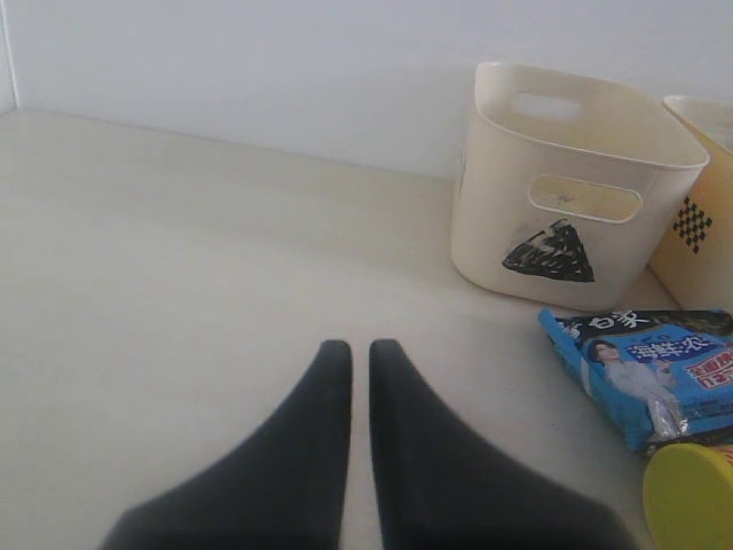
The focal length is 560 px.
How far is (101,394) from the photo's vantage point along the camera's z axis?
0.33 m

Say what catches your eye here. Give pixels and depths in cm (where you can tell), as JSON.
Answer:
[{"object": "blue-white packet", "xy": [647, 367], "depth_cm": 34.3}, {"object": "yellow lid", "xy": [693, 499], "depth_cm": 24.8}, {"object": "triangle bin", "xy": [550, 206]}]

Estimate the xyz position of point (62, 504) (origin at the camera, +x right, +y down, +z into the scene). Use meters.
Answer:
(-0.143, 0.120, 0.269)

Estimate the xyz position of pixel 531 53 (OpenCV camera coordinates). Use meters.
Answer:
(0.170, -0.200, 0.578)

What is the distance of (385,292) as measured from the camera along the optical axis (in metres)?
0.46

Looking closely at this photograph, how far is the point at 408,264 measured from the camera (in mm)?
503

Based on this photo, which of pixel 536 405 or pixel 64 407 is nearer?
pixel 64 407

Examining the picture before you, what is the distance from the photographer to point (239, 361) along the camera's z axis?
1.210 ft

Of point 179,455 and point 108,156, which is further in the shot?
point 108,156

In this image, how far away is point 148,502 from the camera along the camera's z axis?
0.907ft

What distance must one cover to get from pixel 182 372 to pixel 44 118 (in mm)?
481

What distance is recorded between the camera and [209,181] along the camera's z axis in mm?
591

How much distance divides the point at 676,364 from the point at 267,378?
0.25 m

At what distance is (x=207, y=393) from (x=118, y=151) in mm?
388

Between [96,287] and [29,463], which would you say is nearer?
[29,463]

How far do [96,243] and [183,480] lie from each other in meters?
0.25

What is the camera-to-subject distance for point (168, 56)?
0.64 metres

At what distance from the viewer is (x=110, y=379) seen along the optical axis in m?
0.34
